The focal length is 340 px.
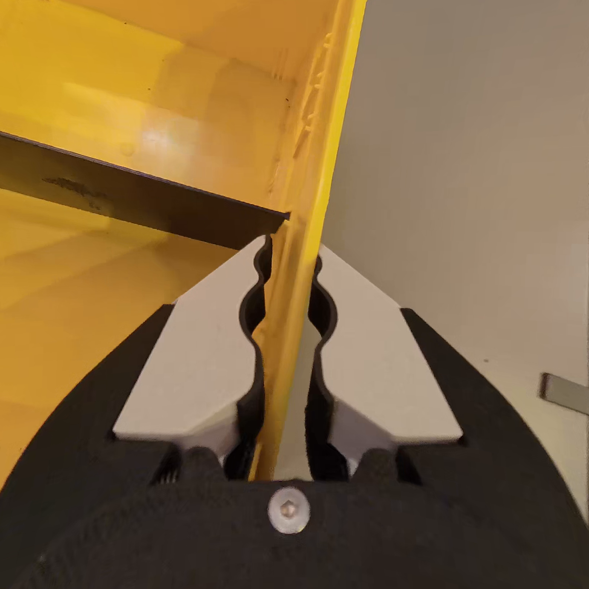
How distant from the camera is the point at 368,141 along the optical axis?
9.63 inches

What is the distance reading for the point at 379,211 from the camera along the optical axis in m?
0.239

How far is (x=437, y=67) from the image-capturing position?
26.7 cm

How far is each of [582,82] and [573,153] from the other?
0.246 feet

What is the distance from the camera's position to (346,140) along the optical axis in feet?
0.792

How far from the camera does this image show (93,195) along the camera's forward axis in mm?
164

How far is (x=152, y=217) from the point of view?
0.584ft

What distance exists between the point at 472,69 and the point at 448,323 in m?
0.212

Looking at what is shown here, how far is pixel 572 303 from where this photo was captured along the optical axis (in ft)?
0.867

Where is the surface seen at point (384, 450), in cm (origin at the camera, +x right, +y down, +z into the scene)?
(1.6, 2.7, 6.3)

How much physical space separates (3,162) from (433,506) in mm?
198

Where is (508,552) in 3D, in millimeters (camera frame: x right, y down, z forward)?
(28, 34, 48)

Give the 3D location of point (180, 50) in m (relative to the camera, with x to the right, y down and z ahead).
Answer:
(-0.073, -0.156, 0.207)

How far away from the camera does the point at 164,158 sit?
0.199 meters

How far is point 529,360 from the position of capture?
250mm

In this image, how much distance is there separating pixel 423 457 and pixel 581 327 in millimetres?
277

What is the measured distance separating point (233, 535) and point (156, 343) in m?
0.047
